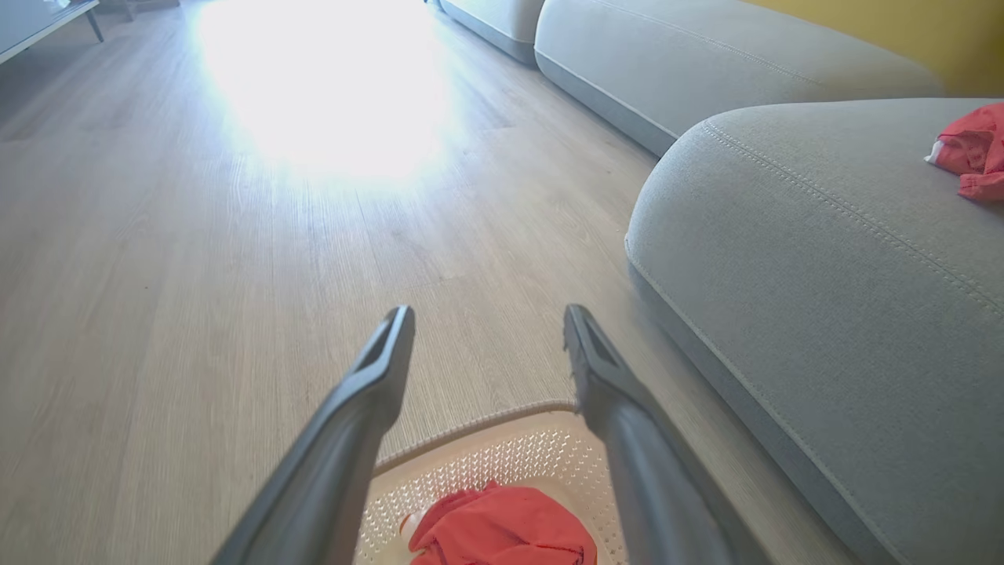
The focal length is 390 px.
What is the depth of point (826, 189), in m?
0.375
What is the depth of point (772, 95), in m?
0.766
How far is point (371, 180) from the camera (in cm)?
95.5
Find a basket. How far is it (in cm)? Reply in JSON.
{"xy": [486, 463], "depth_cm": 40.5}
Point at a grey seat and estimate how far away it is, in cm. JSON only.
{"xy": [823, 274], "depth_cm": 37.2}
